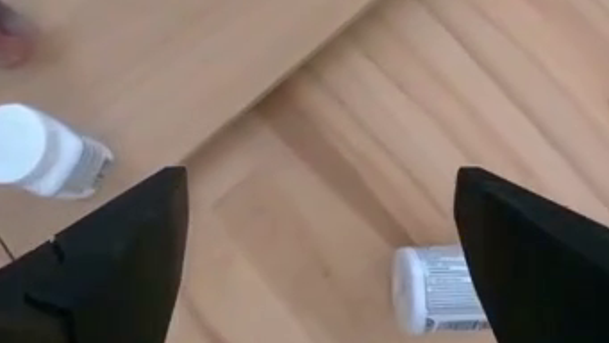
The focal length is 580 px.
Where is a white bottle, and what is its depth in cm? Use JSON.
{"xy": [440, 288], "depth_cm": 32.4}
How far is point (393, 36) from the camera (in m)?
0.417
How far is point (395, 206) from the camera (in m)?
0.390
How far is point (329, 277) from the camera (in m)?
0.382
